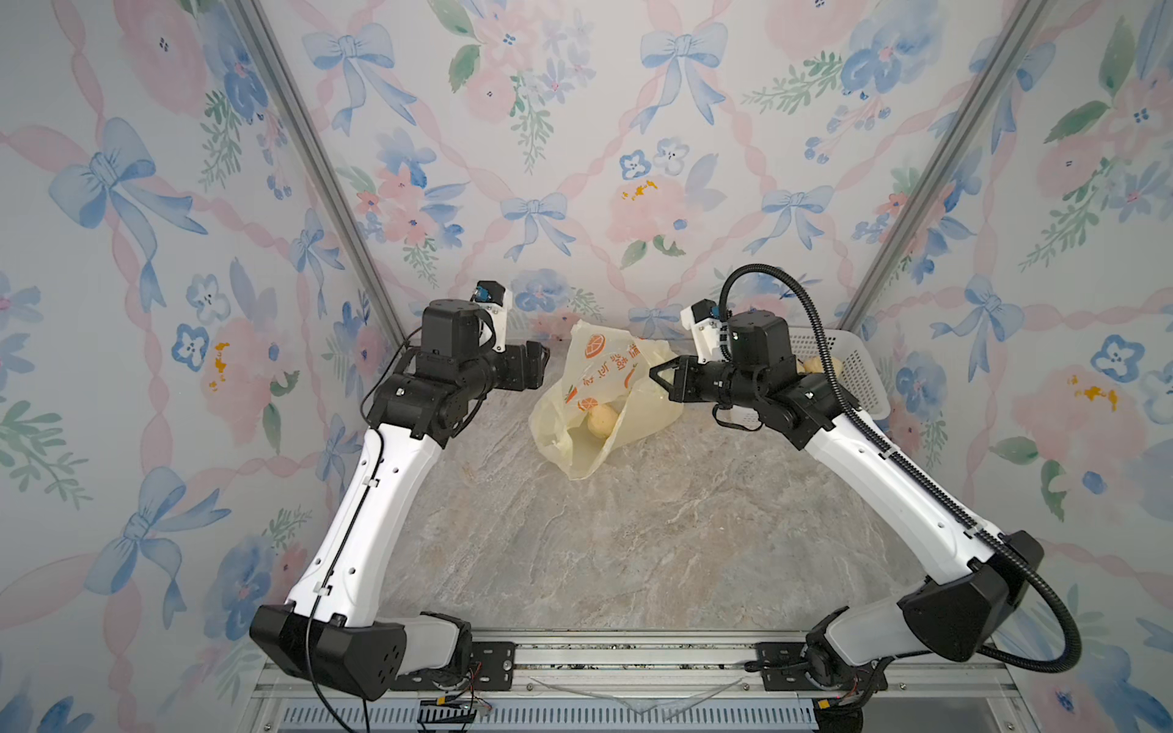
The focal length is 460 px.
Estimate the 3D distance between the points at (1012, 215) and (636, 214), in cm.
67.8
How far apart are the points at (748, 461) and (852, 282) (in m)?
0.529
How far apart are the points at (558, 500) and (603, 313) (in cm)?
51.2
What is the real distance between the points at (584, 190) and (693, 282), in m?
0.357
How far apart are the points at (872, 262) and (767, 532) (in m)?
0.685
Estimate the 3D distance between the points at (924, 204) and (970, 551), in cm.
80.5
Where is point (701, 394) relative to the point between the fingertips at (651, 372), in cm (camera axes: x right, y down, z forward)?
5.9, 3.4, -8.8
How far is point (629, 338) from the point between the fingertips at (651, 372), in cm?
11.2
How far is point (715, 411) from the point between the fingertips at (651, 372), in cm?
12.9
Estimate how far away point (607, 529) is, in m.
0.914
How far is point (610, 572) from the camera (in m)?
0.860
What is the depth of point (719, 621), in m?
0.810
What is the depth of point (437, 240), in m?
1.038
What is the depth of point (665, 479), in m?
0.986
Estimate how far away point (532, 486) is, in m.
0.972
